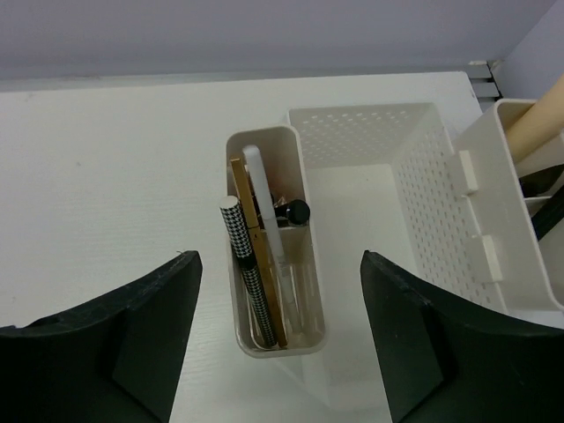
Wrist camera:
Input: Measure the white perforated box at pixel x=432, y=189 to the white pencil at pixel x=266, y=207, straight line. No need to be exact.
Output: roughly 17cm
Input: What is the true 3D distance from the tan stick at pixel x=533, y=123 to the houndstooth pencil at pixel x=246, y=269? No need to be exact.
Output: Around 20cm.
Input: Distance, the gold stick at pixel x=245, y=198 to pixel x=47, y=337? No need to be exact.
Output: roughly 12cm
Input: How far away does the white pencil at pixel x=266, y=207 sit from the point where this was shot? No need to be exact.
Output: 17cm or so.
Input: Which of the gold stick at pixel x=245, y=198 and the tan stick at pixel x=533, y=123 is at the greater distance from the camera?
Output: The tan stick is farther.
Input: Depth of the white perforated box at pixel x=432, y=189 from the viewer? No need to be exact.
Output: The depth is 28cm.
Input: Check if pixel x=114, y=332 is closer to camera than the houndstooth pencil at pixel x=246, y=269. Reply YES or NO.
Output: YES
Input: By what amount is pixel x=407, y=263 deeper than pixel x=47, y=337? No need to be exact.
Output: The gap is 26cm.
